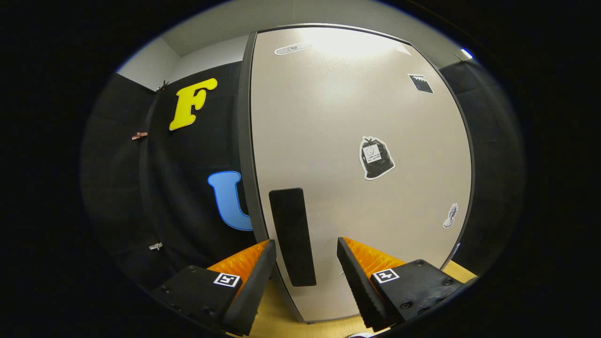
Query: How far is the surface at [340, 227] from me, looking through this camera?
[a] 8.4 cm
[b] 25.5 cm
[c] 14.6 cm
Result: c
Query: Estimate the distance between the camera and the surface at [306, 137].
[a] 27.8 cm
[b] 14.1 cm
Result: b
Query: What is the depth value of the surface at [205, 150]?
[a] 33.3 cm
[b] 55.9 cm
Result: b
